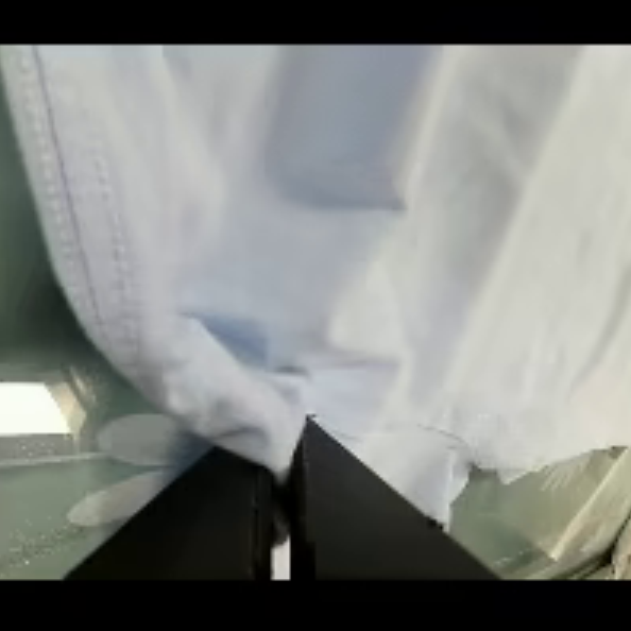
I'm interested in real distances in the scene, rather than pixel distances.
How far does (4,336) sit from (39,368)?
0.037 feet

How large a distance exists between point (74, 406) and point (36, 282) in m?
0.032

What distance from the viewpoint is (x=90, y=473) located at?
0.560 ft

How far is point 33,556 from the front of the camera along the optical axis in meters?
0.171

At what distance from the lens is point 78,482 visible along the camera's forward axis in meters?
0.169

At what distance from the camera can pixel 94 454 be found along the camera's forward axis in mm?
168

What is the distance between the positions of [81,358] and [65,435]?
0.062 feet

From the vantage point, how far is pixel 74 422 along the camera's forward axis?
0.160 metres

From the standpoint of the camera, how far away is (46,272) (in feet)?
0.453

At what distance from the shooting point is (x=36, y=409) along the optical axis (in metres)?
0.151

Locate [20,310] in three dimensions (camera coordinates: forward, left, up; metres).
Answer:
(0.138, 0.054, 0.001)

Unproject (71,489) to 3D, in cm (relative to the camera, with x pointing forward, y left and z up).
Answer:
(16.9, 5.5, -3.9)

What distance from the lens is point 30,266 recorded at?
0.135m

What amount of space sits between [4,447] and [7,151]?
61 millimetres

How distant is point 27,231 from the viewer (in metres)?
0.131

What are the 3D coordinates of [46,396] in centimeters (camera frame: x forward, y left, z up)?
(15.2, 5.4, -1.6)
